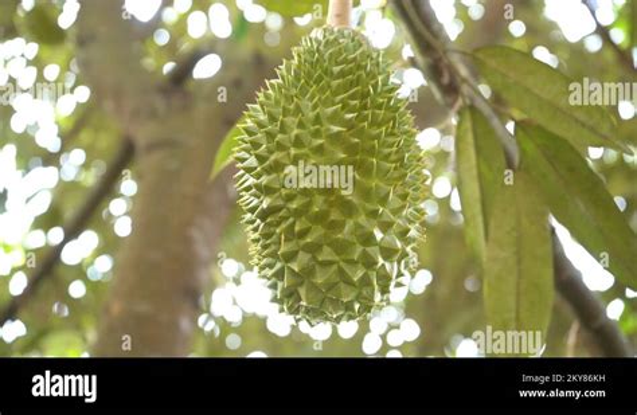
[request] So how far away from us is the spot at [390, 270] in this picture?
[reply] About 1033 mm.
[request] From this vantage point, how far off is the durian fruit?
[reply] It's 1012 mm away.
[request] In this picture, how far from the camera is the spot at [601, 219]?
[reply] Maybe 1114 mm.
[request] Could you tell me how far apart the elongated green leaf at [519, 259] and the spot at [352, 207] really are?
[reply] That's roughly 192 mm.
